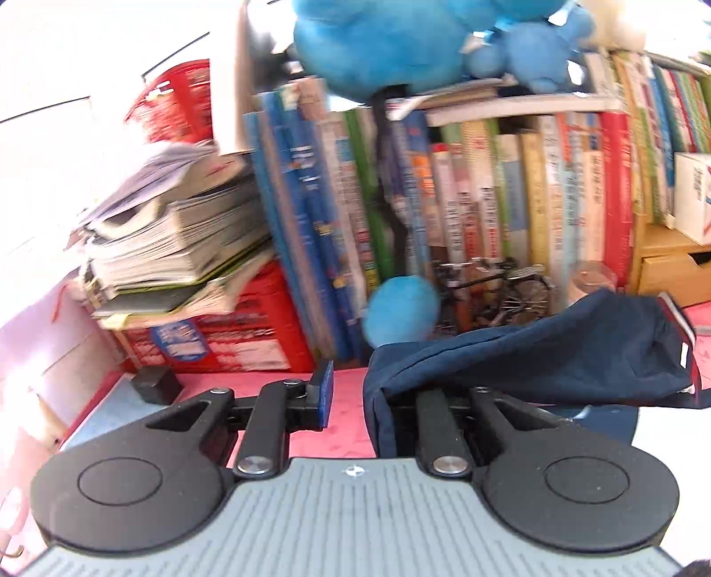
1. what depth is the surface at 261,170 at
Tell me briefly.
Along the camera's viewing axis, the surface at 261,170 is 0.276 m out.
2. what depth is the pink table mat at 342,386 at
Tell me briefly.
Along the camera's viewing axis, the pink table mat at 342,386 is 0.312 m out.
3. what depth is the small toy bicycle at 489,289 at
Tell me briefly.
Along the camera's viewing axis, the small toy bicycle at 489,289 is 0.334 m out.
4. what depth is the surface at 236,177 at
Tell me briefly.
Along the camera's viewing axis, the surface at 236,177 is 0.296 m out.
5. what depth is the surface at 478,119 at
Tell me briefly.
Along the camera's viewing axis, the surface at 478,119 is 0.265 m out.
6. what depth is the surface at 89,406 at
Tell me briefly.
Along the camera's viewing axis, the surface at 89,406 is 0.343 m out.
